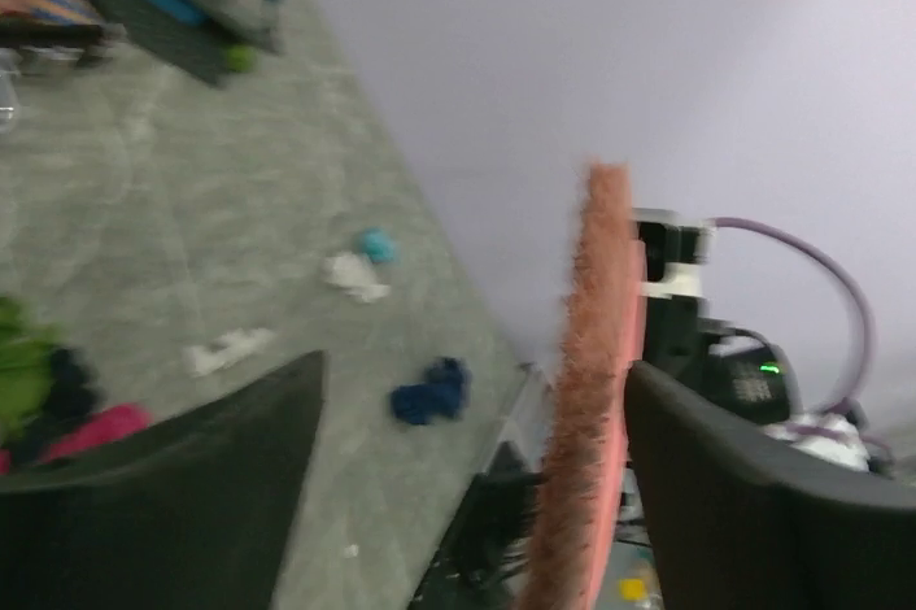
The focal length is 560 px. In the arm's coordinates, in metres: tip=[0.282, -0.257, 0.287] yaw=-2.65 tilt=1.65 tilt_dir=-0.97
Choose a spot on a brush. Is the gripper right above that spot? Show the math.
Brush: pixel (601, 338)
Spot straight below the gripper: (472, 367)
Gap right in the picture ≈ -0.002 m
Gap up in the picture ≈ -0.010 m (measured parallel to the ground, though from here the point appears above the landing spot)
Picture right, in the arm's axes = (cos(yaw), sin(yaw)) = (cos(-2.65), sin(-2.65)) = (-0.882, -0.472)
Picture up, in the arm's axes = (-sin(yaw), cos(yaw)) = (0.472, -0.882)
Move = gap right * picture right + gap up * picture up = -0.002 * (-0.882, -0.472) + (-0.010) * (0.472, -0.882) = (-0.003, 0.010) m
New position = tip + move = (0.282, -0.257) + (-0.003, 0.010) = (0.279, -0.247) m
Length of the move = sqrt((-0.003)^2 + 0.010^2) = 0.010 m
Lined up (within 0.02 m)? 0.010 < 0.02, so yes
